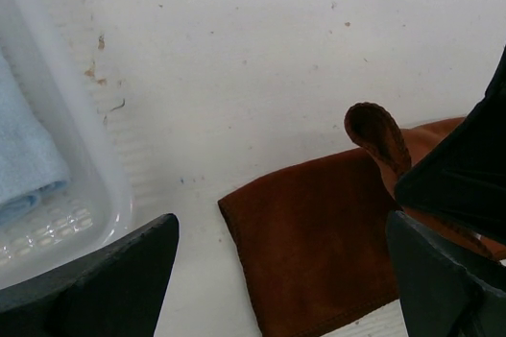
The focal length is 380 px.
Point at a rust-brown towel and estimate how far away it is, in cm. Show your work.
Location: (307, 224)
Edge pixels: (323, 158), (395, 298)
Size in the image = sqrt((395 - 323)^2 + (298 - 158)^2) = 157 px
True size ≈ 14.7 cm
Depth = focal length * true size / size in the image = 380 * 14.7 / 157 = 35.6 cm
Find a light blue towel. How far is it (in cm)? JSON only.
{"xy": [30, 169], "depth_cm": 25.7}
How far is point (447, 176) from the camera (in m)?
0.173
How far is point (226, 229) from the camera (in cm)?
33.3
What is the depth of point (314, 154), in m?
0.372
